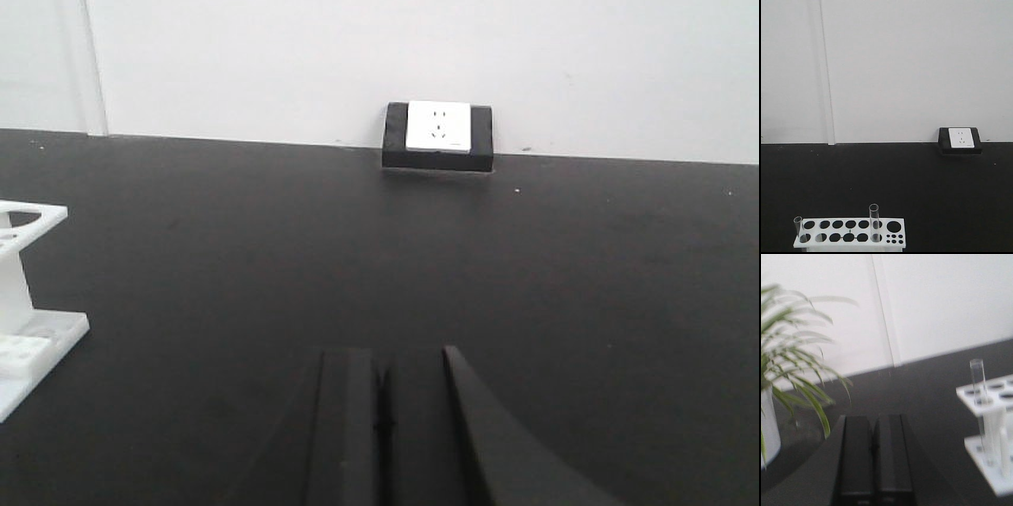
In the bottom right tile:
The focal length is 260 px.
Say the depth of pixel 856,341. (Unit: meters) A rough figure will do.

0.84 m

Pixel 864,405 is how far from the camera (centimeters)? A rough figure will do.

62 cm

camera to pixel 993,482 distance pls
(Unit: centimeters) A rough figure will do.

35 cm

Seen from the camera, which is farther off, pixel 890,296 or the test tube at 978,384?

Pixel 890,296

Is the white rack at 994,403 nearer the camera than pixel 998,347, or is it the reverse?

The white rack at 994,403

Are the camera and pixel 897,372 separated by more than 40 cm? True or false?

True

